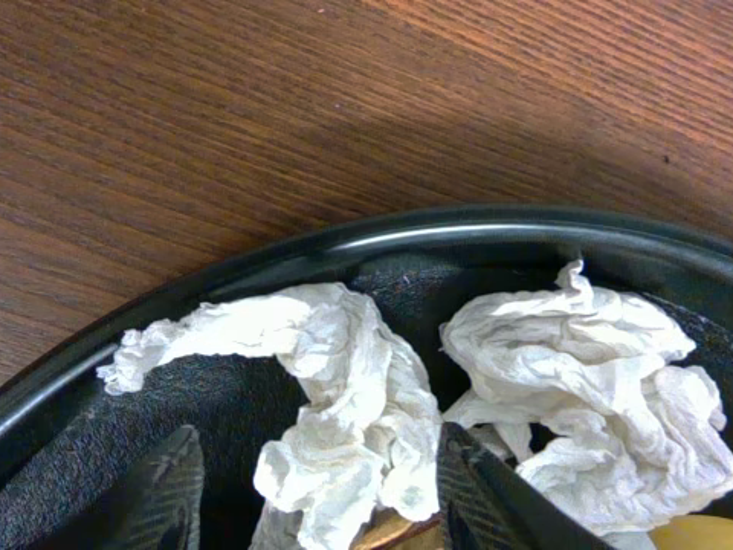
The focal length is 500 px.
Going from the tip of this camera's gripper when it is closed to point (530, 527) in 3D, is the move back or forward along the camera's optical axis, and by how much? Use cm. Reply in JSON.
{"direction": "back", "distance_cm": 3.5}

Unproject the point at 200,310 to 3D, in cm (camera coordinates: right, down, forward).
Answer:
(-3.6, 0.8, 10.4)

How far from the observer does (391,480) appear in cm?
10.2

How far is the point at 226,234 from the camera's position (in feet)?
0.419

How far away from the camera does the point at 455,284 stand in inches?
5.06

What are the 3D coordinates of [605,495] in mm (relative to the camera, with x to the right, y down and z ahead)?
(51, 48, 111)

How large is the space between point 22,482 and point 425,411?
104 millimetres

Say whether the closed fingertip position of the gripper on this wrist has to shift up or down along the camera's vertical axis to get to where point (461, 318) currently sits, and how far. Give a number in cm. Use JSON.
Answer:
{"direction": "up", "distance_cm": 2.3}

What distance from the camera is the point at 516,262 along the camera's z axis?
129 mm

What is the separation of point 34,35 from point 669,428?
0.580ft

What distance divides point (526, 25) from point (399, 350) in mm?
97

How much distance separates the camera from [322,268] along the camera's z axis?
113 mm

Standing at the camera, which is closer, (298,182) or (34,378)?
(34,378)

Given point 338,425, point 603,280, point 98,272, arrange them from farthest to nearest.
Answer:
point 603,280 > point 98,272 > point 338,425

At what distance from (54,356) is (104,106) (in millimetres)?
63

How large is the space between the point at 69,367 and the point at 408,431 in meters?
0.075

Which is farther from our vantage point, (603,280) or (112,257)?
(603,280)

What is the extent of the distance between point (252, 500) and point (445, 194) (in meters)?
0.099

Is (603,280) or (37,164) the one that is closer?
(37,164)

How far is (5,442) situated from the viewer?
4.15 inches

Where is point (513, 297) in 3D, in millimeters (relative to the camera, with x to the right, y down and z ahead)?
(34, 5, 120)

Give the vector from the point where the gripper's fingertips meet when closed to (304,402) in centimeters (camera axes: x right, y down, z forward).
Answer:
(-0.7, 0.0, 3.5)

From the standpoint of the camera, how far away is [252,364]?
128 millimetres

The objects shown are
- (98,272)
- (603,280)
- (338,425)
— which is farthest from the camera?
(603,280)

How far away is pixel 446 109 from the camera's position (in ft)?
0.452

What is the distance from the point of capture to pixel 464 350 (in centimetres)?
12.0

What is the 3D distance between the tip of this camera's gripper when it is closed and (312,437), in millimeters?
6
